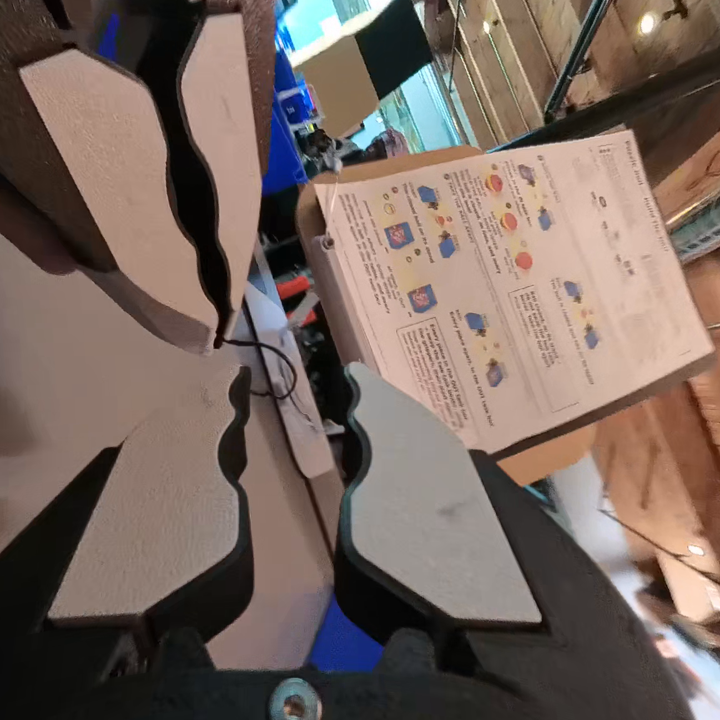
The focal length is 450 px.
distance from camera to the surface at (72, 587) (metres)	0.058
the surface at (518, 342) distance to camera (metres)	0.471
camera range to the surface at (611, 350) (metres)	0.517
the surface at (199, 66) depth estimate (metres)	0.108
line length the surface at (478, 316) to the surface at (611, 350) (metres)	0.161
